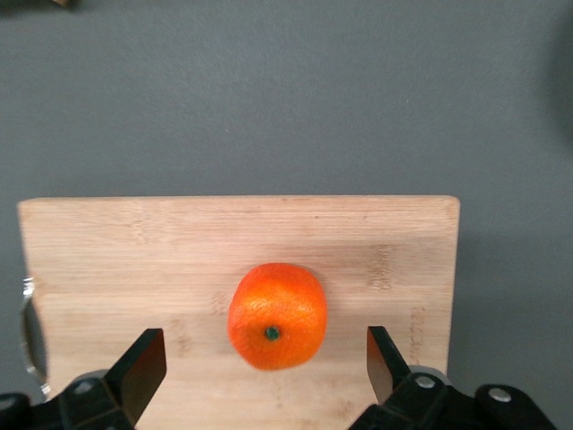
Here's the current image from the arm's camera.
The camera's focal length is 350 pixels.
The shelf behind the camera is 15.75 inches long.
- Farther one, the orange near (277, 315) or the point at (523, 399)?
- The orange near (277, 315) is farther.
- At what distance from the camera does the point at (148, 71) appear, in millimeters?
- Close to 255 mm.
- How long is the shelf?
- 15.75 inches
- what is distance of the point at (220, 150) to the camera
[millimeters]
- Close to 264 mm.
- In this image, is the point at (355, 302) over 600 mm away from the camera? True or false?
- false
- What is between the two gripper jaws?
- It is an orange with a green stem end.
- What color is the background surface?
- The background surface is gray.
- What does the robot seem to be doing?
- It seems to be reaching to pick up the fruit from the wooden board.
